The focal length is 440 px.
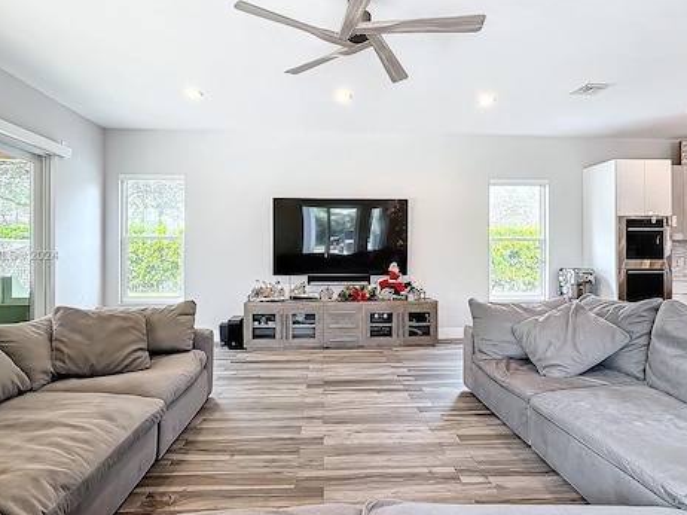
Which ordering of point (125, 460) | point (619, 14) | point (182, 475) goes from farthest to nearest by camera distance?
point (619, 14) > point (182, 475) > point (125, 460)

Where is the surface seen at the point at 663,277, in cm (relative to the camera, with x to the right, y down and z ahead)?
(392, 24, 532)

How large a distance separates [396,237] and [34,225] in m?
3.96

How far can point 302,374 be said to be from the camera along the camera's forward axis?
159 inches

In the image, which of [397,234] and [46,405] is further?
[397,234]

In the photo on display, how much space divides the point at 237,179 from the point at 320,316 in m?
2.08

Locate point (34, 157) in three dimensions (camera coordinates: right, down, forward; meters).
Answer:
(-3.02, -0.98, 4.26)

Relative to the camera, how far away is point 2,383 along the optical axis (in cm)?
203

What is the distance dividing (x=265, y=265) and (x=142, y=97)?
2385mm

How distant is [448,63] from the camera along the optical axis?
11.3 feet

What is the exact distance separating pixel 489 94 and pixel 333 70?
160 centimetres

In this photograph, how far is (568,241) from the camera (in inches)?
234

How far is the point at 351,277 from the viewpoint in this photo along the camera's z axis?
223 inches

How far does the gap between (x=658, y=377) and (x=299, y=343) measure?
3.63 m

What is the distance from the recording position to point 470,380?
11.0 ft

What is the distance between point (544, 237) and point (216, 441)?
5.05 metres

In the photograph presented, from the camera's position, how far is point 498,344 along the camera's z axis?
10.1ft

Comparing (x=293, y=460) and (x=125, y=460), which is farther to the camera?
(x=293, y=460)

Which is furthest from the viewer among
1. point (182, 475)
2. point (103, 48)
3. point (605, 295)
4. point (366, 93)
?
point (605, 295)

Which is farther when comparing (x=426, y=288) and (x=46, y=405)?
(x=426, y=288)

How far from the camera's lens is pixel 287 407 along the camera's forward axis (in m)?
3.17

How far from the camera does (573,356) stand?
2615 mm

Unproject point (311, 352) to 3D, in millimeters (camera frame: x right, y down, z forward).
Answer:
(-367, 1084, 5008)
